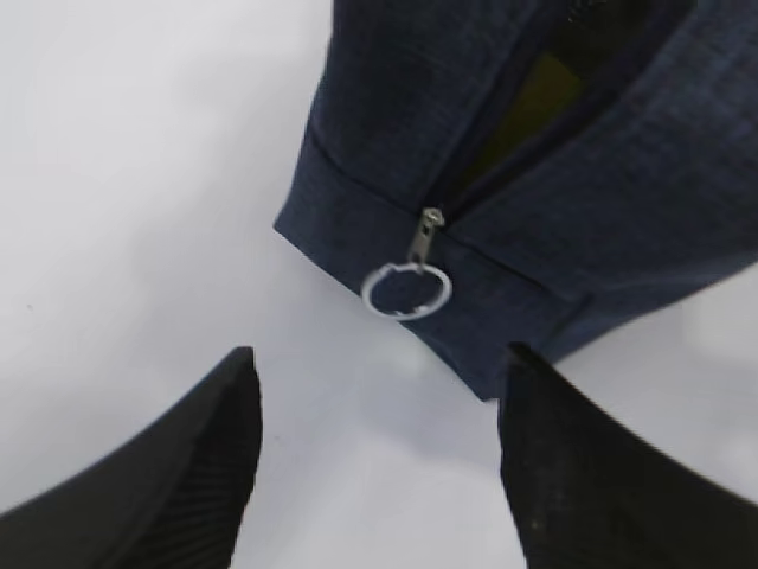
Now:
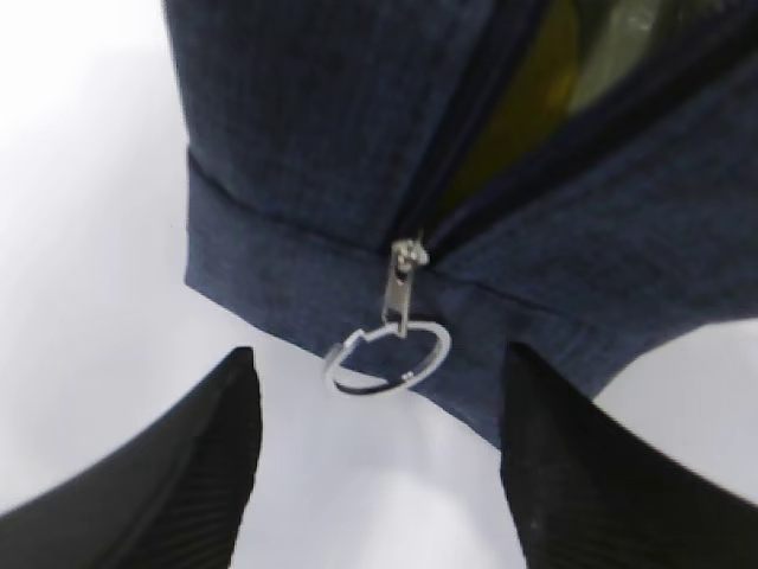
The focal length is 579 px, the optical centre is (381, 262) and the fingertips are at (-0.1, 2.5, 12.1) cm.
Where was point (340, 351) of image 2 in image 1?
[376, 274]
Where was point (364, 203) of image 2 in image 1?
[411, 180]
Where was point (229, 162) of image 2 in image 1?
[337, 141]
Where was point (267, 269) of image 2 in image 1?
[340, 217]
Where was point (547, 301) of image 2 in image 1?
[515, 266]
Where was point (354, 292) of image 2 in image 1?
[394, 238]
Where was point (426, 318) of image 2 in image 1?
[437, 266]
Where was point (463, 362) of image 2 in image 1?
[458, 307]
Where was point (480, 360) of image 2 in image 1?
[469, 308]
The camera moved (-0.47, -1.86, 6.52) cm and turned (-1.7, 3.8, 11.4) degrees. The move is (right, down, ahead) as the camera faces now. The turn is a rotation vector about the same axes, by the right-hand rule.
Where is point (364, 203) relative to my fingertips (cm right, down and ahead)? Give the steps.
In image 1: (411, 180)
Lens distortion: small
Corrected for the turn = (411, 180) rotated by (1.7, -3.8, -11.4) degrees = (354, 162)
Disparity in y = 162 − 203 = -41 px
Pixels from centre = 162 − 262 = -100 px
Depth = (focal length × move down − pixels from centre × move ahead) ÷ disparity = (579 × (-1.86) − (-100) × 6.52) ÷ (-41) = (-1076.94 − (-652)) ÷ (-41) = -424.94 ÷ (-41) = 10.4 cm
Right of the camera = (x − centre x) × depth ÷ focal length = (364 − 381) × 10.4 ÷ 579 = -0.3 cm
Down from the camera = (y − centre y) × depth ÷ focal length = (203 − 262) × 10.4 ÷ 579 = -1.1 cm
Offset = (right, down, depth) − fingertips = (-0.3, -1.1, 10.4) − (-0.1, 2.5, 12.1) = (-0.2, -3.6, -1.7) cm
Would the fingertips close on that exact spot? no
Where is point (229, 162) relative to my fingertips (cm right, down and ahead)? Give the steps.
In image 1: (337, 141)
Lens distortion: small
Corrected for the turn = (337, 141) rotated by (1.7, -3.8, -11.4) degrees = (273, 137)
Disparity in x = 273 − 229 = 44 px
Pixels from centre = 273 − 381 = -108 px
Depth = (focal length × move right − pixels from centre × move ahead) ÷ disparity = (579 × (-0.47) − (-108) × 6.52) ÷ 44 = (-272.13 − (-704.16)) ÷ 44 = 432.03 ÷ 44 = 9.8 cm
Right of the camera = (x − centre x) × depth ÷ focal length = (229 − 381) × 9.8 ÷ 579 = -2.6 cm
Down from the camera = (y − centre y) × depth ÷ focal length = (162 − 262) × 9.8 ÷ 579 = -1.7 cm
Offset = (right, down, depth) − fingertips = (-2.6, -1.7, 9.8) − (-0.1, 2.5, 12.1) = (-2.5, -4.2, -2.3) cm
Would the fingertips close on that exact spot? no
